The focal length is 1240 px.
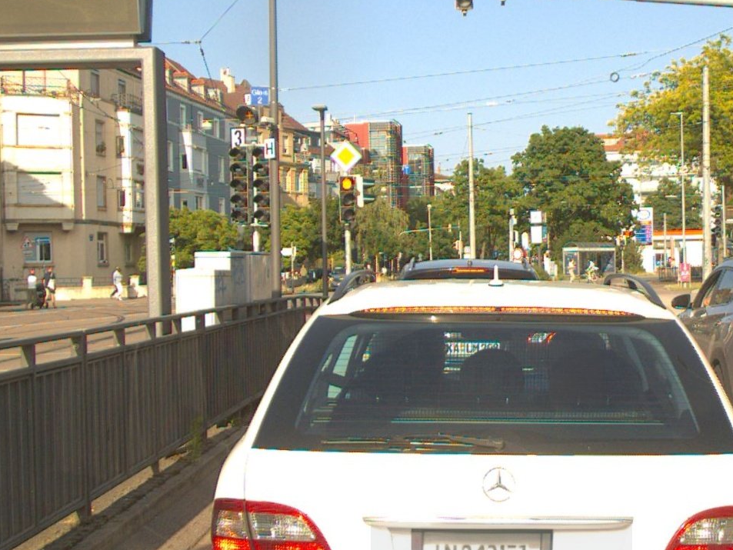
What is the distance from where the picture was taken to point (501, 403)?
3.44m

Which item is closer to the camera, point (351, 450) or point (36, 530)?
point (351, 450)

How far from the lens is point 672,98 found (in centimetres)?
6696

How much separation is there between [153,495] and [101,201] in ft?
247

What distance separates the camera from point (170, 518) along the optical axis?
7.17 meters

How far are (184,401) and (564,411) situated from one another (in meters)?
5.64

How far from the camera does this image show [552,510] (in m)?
3.25

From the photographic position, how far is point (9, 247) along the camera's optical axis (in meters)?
76.3

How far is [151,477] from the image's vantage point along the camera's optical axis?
26.2 ft

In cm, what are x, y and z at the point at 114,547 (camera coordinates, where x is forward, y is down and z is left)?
(630, 128, 123)

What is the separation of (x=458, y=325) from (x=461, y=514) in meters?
0.60

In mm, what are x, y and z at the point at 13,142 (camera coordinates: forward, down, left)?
(75619, -7391, 20582)

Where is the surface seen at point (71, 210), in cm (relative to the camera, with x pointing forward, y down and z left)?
(7688, -369, 1758)

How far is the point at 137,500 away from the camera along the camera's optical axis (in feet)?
23.7

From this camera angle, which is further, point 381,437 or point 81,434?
point 81,434

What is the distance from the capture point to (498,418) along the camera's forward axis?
3.35 metres

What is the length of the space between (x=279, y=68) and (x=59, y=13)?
551 cm

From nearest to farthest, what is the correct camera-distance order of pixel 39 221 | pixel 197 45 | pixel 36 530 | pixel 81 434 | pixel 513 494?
pixel 513 494, pixel 36 530, pixel 81 434, pixel 197 45, pixel 39 221

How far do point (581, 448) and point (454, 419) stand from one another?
0.35 meters

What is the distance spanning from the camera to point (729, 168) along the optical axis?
69842mm

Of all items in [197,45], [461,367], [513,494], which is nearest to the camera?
[513,494]

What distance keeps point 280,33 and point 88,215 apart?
219 feet

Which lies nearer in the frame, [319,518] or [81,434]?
[319,518]
